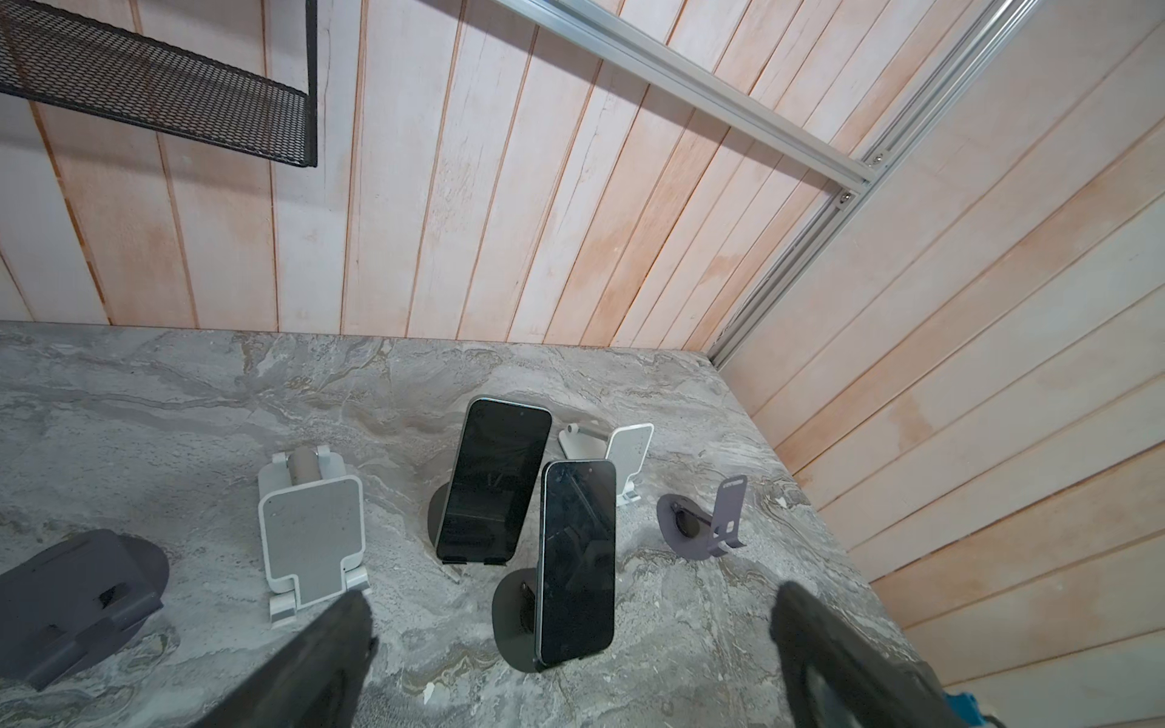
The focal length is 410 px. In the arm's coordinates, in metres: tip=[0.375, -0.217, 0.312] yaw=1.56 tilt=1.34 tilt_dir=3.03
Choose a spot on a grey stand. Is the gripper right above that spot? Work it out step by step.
Grey stand: pixel (718, 537)
Where the gripper would land: below the picture
Error right in the picture ≈ 0.296 m
Error up in the picture ≈ 0.204 m
Picture right, in the arm's axes = (cos(yaw), sin(yaw)) = (cos(1.56), sin(1.56)) = (0.011, 1.000)
Picture up, in the arm's axes = (-sin(yaw), cos(yaw)) = (-1.000, 0.011)
Move = error right × picture right + error up × picture up = 0.296 × (0.011, 1.000) + 0.204 × (-1.000, 0.011) = (-0.201, 0.298) m
Target = tip + move = (0.375, -0.217) + (-0.201, 0.298) = (0.174, 0.081) m
Distance to move = √((-0.201)² + 0.298²) = 0.359 m
Lined up (within 0.02 m)? 0.359 ≥ 0.02, so no
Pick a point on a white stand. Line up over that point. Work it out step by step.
White stand: pixel (309, 491)
Where the gripper would land: below the picture
Error right in the picture ≈ -0.114 m
Error up in the picture ≈ 0.138 m
Picture right, in the arm's axes = (cos(yaw), sin(yaw)) = (cos(1.56), sin(1.56)) = (0.011, 1.000)
Picture up, in the arm's axes = (-sin(yaw), cos(yaw)) = (-1.000, 0.011)
Move = error right × picture right + error up × picture up = -0.114 × (0.011, 1.000) + 0.138 × (-1.000, 0.011) = (-0.139, -0.112) m
Target = tip + move = (0.375, -0.217) + (-0.139, -0.112) = (0.236, -0.329) m
Distance to move = √((-0.139)² + (-0.112)²) = 0.179 m
Lined up to begin with (within 0.02 m)? 0.179 ≥ 0.02, so no
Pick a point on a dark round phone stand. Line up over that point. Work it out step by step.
Dark round phone stand: pixel (516, 587)
Where the gripper would land: below the picture
Error right in the picture ≈ 0.070 m
Error up in the picture ≈ 0.134 m
Picture right, in the arm's axes = (cos(yaw), sin(yaw)) = (cos(1.56), sin(1.56)) = (0.011, 1.000)
Picture up, in the arm's axes = (-sin(yaw), cos(yaw)) = (-1.000, 0.011)
Move = error right × picture right + error up × picture up = 0.070 × (0.011, 1.000) + 0.134 × (-1.000, 0.011) = (-0.133, 0.071) m
Target = tip + move = (0.375, -0.217) + (-0.133, 0.071) = (0.242, -0.146) m
Distance to move = √((-0.133)² + 0.071²) = 0.151 m
Lined up to begin with (within 0.02 m)? 0.151 ≥ 0.02, so no
